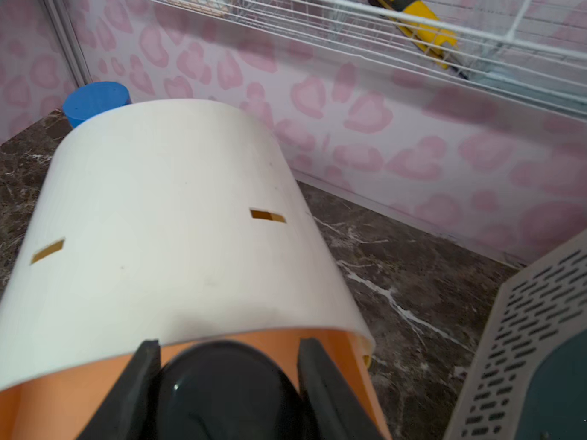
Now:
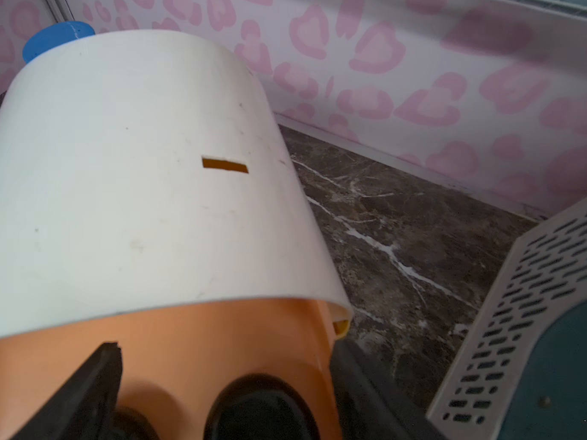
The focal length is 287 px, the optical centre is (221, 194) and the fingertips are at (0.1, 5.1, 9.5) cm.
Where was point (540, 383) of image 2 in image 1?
[537, 421]
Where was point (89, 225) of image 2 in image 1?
[162, 265]
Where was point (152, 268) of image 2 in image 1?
[220, 302]
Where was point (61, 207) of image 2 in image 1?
[134, 248]
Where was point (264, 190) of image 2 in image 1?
[300, 237]
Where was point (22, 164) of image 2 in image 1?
[90, 210]
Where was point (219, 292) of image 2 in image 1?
[280, 322]
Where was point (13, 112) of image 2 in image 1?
[74, 165]
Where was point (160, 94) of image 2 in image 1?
[205, 153]
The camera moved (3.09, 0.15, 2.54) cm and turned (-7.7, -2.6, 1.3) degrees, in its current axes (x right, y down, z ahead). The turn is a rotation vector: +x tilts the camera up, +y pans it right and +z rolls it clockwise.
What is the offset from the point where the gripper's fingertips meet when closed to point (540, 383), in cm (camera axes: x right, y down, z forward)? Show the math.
In image 1: (537, 421)
Lens distortion: small, but non-square pixels can throw off triangulation
Estimated depth ≈ 18.8 cm
Right of the camera ≈ 20.9 cm
Down from the camera ≈ 11.6 cm
From the fingertips = (right, down, depth) - fingertips = (20.9, 11.6, 18.8) - (0.1, 5.1, 9.5) = (20.8, 6.5, 9.3) cm
Is that point where the fingertips would close? no
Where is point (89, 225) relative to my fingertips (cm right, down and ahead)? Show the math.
In image 1: (162, 265)
Lens distortion: small
Without the rotation = (162, 265) rotated by (7.7, 2.6, -1.3) degrees = (178, 226)
Parallax in x = 178 - 89 = 89 px
Pixels from centre = 178 - 221 = -43 px
Depth = (focal length · move right - pixels from centre · move ahead) / parallax = (287 · 3.09 - (-43) · 2.54) / 89 = (886.83 - (-109.22)) / 89 = 996.05 / 89 = 11.2 cm
Right of the camera = (x - centre x) · depth / focal length = (89 - 221) · 11.2 / 287 = -5.2 cm
Down from the camera = (y - centre y) · depth / focal length = (225 - 194) · 11.2 / 287 = 1.2 cm
From the fingertips = (right, down, depth) - fingertips = (-5.2, 1.2, 11.2) - (0.1, 5.1, 9.5) = (-5.3, -3.9, 1.7) cm
Is that point where the fingertips would close? no
